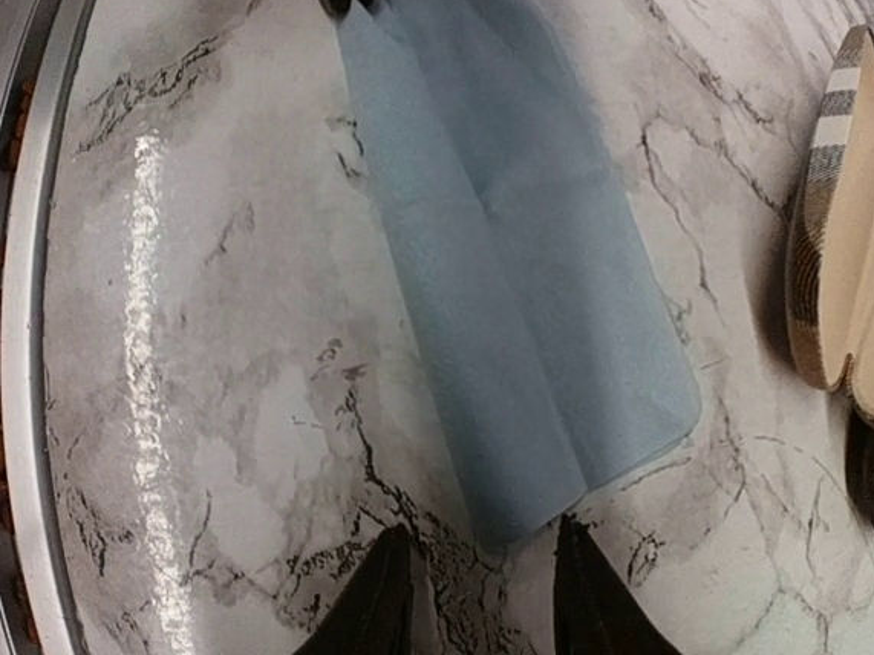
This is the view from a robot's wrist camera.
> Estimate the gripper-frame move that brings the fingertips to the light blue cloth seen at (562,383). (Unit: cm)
Right by 1.8 centimetres, then up by 1.6 centimetres, then forward by 3.4 centimetres
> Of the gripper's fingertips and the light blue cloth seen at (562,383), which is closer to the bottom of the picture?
The gripper's fingertips
